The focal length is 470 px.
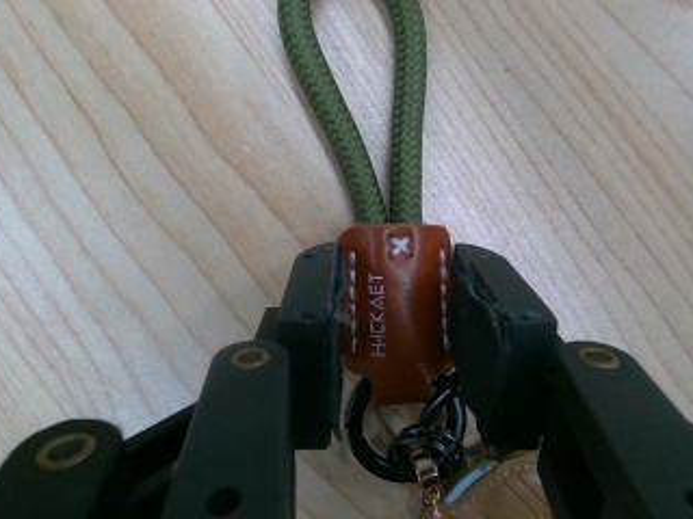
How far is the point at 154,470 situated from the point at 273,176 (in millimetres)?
67

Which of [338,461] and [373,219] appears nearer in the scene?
[373,219]

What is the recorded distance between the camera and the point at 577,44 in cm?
10.9

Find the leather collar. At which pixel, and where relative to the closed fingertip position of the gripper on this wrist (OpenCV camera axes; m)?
(393,310), offset (-0.003, 0.003, -0.027)

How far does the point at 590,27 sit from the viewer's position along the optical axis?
0.109 meters

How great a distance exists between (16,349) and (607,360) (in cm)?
12.4

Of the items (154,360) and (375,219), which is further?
(154,360)

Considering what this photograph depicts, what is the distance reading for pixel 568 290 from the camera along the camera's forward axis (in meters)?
0.112

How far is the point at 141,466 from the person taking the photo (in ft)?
0.210

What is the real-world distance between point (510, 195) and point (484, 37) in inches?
1.48

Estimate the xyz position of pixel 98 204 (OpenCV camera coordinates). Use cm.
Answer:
(-5.8, -1.3, 11.1)

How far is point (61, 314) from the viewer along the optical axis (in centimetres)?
11.2

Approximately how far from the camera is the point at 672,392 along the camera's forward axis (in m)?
0.112

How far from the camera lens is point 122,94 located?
0.110 metres

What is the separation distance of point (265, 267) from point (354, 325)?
0.033m

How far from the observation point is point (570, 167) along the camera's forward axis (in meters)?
0.110

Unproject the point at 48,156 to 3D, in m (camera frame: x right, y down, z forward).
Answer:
(-0.069, -0.024, 0.111)

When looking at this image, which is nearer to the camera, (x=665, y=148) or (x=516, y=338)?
(x=516, y=338)
